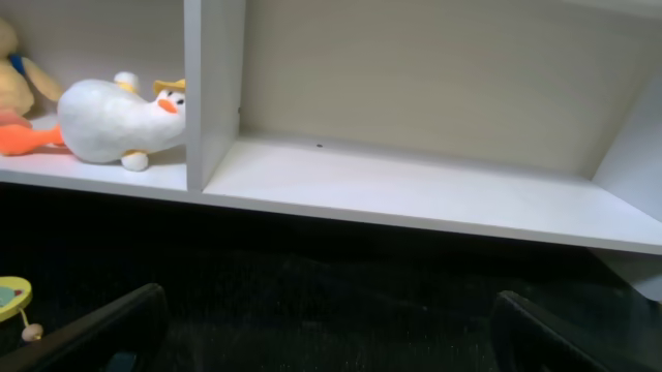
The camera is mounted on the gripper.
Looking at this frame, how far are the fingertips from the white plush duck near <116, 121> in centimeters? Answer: About 31.0 cm
